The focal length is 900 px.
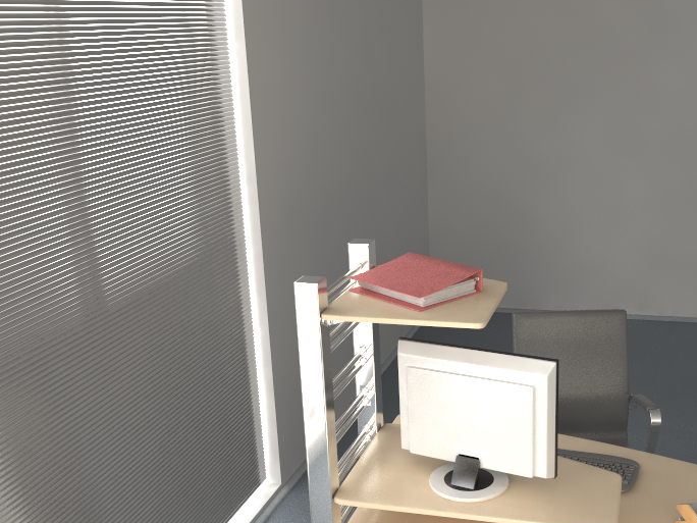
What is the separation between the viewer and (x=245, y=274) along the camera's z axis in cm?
424

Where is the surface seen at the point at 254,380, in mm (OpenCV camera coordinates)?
(-451, 574, 4369)

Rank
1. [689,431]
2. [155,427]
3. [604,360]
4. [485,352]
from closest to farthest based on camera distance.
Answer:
1. [485,352]
2. [155,427]
3. [604,360]
4. [689,431]

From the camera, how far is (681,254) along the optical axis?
6.62 meters

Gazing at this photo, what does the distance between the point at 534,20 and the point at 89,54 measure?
4253 mm

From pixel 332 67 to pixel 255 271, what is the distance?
139cm

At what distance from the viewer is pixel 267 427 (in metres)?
4.49

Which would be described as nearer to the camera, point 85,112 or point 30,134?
point 30,134

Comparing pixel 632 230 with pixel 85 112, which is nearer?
pixel 85 112

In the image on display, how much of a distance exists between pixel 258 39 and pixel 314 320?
6.45ft

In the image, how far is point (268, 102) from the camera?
4.26 metres

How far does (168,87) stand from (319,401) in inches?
60.4

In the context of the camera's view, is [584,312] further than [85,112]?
Yes

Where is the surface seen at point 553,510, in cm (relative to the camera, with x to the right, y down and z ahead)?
(59, 72, 257)

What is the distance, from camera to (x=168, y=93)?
3567 millimetres

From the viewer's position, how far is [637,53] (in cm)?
637

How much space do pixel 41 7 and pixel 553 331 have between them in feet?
7.58

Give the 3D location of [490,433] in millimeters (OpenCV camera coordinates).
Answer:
(427, 517, 2679)

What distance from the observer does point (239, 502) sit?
14.0ft

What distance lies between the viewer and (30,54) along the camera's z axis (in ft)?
9.22

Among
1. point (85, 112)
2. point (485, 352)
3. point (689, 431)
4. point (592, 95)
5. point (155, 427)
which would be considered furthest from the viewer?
point (592, 95)

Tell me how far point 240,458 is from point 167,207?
134 cm

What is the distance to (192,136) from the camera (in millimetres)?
3745
